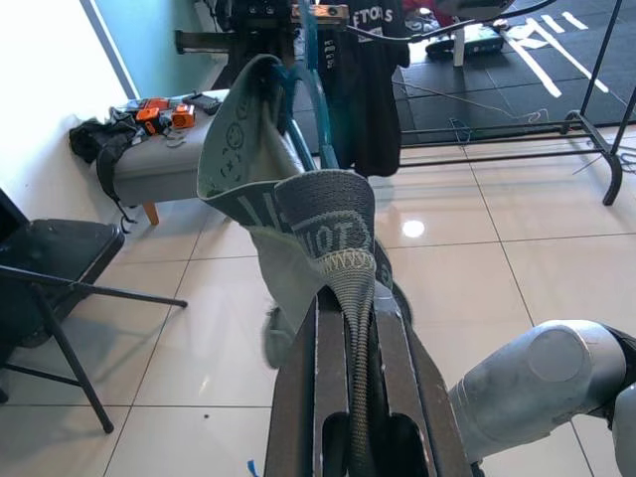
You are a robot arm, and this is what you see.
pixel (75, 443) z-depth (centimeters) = 100.4
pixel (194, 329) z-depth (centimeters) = 123.7
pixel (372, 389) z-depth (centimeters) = 7.3
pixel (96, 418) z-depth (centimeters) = 105.1
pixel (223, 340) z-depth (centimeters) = 120.0
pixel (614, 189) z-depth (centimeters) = 130.4
